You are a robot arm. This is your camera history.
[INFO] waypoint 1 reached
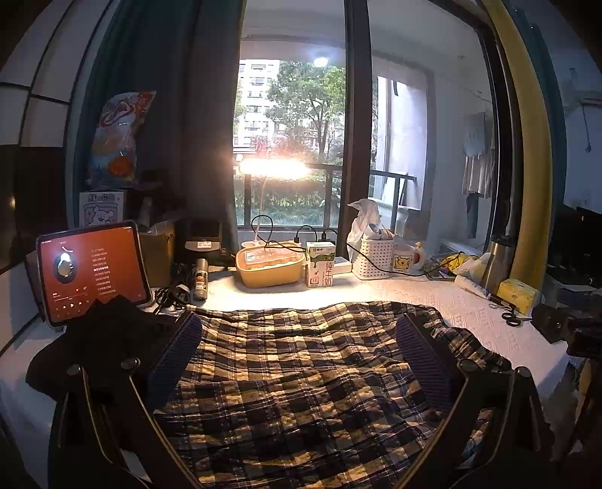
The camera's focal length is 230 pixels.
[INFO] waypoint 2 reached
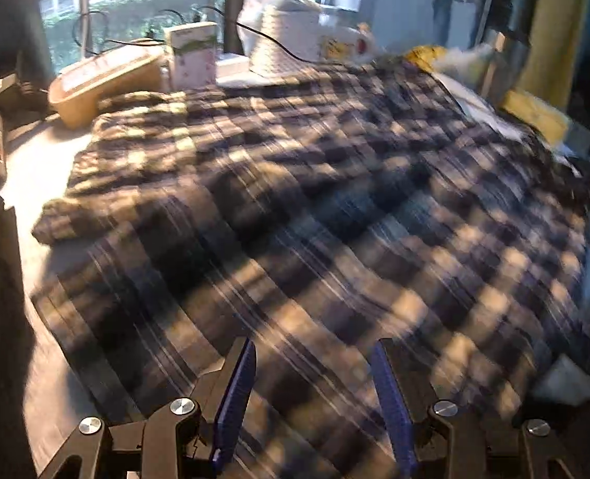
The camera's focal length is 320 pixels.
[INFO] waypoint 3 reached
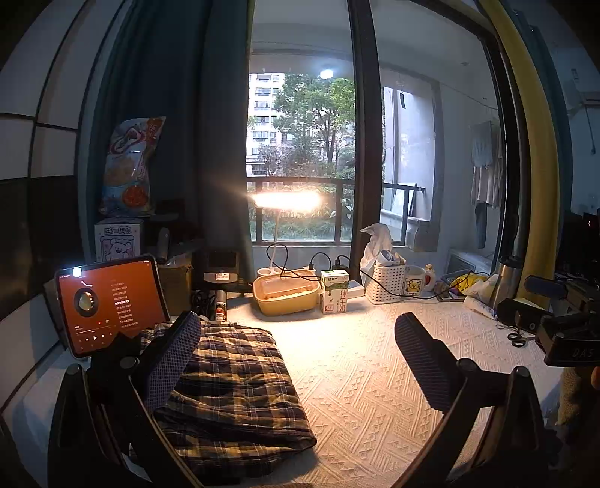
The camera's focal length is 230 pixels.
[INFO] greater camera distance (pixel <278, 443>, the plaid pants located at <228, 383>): The plaid pants located at <228, 383>
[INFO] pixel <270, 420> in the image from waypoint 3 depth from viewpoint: 233mm
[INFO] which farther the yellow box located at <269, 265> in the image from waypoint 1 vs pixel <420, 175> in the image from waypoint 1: Pixel <420, 175> in the image from waypoint 1
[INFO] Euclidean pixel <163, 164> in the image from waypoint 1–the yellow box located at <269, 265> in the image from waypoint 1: 397mm
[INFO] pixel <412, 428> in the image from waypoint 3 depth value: 207mm
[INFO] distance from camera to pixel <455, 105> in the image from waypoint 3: 1498mm
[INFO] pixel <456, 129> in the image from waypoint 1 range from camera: 1557mm
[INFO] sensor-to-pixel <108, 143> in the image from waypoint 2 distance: 268mm
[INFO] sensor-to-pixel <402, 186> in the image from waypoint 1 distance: 2341mm
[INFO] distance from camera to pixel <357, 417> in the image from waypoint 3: 244mm
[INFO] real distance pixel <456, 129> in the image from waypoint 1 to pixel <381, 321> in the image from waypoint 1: 2144mm
